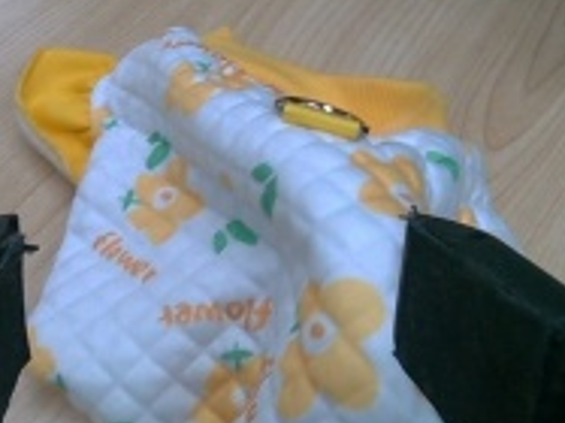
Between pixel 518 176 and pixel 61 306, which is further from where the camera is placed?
pixel 518 176

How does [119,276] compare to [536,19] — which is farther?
[536,19]

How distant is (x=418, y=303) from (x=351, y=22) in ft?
0.757

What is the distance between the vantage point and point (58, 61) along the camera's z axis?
0.252 m

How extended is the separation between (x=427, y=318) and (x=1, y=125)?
0.206 meters

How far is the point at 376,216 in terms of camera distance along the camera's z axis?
0.481 feet

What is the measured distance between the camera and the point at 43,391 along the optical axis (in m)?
0.199

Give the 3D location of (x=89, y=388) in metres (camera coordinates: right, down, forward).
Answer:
(-0.055, 0.050, 0.179)

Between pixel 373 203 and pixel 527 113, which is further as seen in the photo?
pixel 527 113

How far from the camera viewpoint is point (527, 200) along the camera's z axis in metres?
0.271

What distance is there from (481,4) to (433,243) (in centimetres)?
26.0

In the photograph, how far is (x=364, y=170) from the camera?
0.158 meters

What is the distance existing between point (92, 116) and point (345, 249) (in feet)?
0.439

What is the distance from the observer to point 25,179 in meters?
0.238

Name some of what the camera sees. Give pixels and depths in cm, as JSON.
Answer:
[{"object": "garment", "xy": [231, 194], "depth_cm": 18.4}]

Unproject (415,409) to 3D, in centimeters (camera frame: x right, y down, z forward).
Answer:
(2.4, 3.8, 13.1)

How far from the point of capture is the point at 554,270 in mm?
256

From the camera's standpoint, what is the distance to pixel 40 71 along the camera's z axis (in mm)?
249
